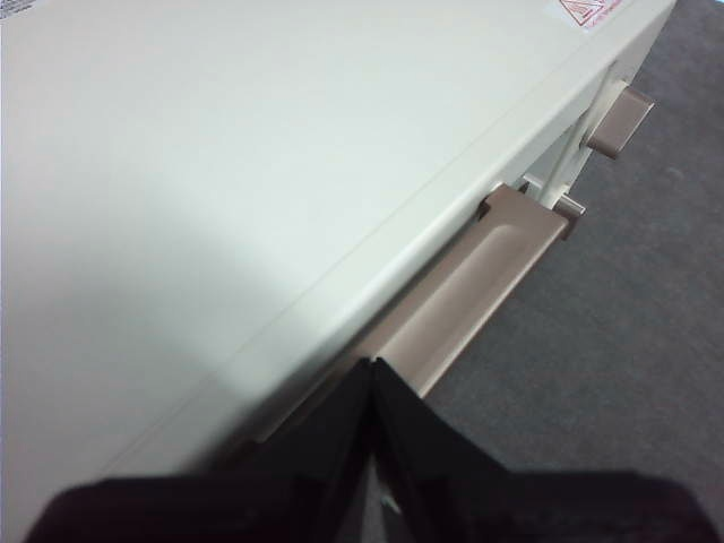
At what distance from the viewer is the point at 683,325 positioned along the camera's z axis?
376mm

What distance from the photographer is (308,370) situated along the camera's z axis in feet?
0.440

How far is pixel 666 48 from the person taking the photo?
570 millimetres

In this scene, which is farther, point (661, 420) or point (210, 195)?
point (661, 420)

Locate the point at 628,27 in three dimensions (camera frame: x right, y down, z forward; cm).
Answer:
(10.7, -10.2, 21.5)

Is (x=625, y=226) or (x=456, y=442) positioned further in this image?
(x=625, y=226)

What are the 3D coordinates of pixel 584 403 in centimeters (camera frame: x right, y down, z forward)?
(14.0, 8.6, 33.8)

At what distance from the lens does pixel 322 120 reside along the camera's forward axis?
0.174m

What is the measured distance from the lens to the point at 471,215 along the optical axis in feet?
0.570

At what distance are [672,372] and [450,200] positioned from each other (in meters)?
0.283

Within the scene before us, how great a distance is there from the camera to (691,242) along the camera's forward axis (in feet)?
1.374

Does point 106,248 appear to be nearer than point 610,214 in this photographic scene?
Yes

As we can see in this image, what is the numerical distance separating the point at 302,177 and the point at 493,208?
6.4 cm

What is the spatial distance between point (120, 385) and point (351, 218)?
0.075 metres

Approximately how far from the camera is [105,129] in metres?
0.167

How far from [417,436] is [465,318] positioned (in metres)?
0.065

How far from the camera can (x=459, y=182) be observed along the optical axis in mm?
163
